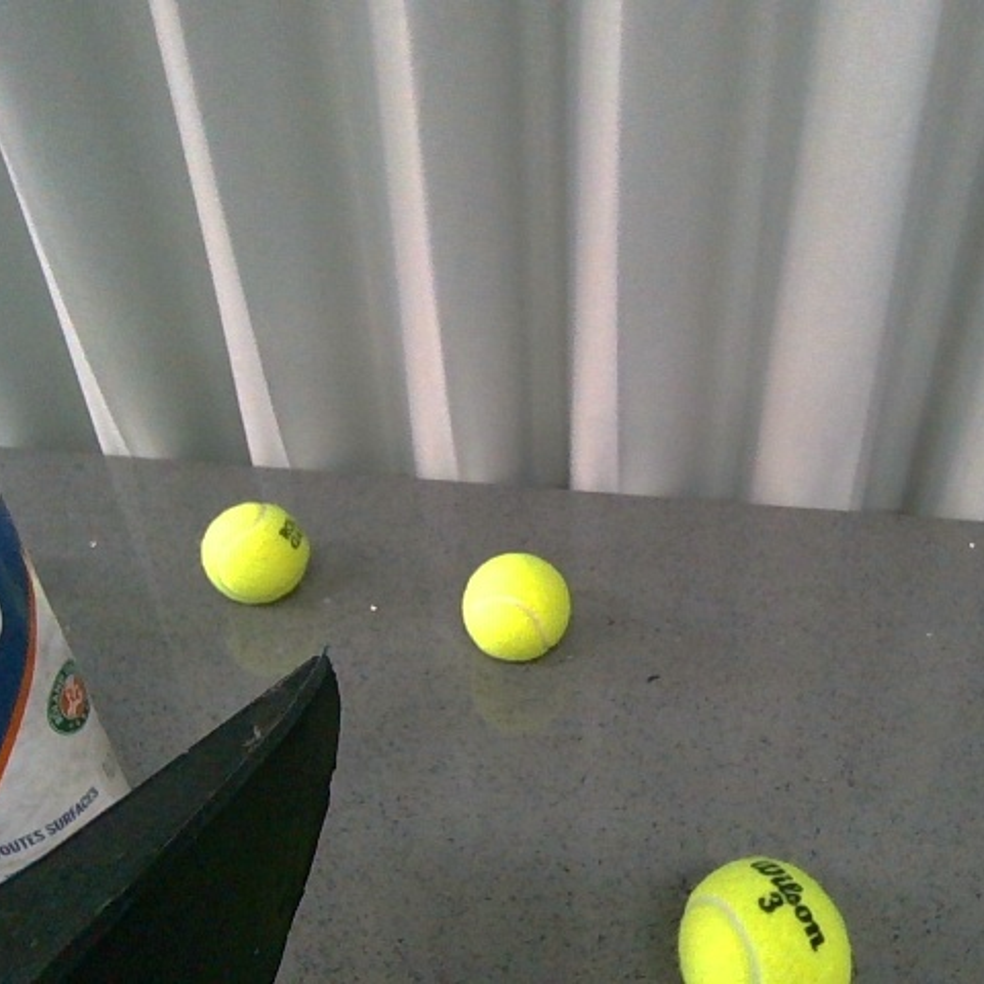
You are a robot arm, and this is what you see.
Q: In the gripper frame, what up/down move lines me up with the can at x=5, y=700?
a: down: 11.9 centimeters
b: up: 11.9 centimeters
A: a
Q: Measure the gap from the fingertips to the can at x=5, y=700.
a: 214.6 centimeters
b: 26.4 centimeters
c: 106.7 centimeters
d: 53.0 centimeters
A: b
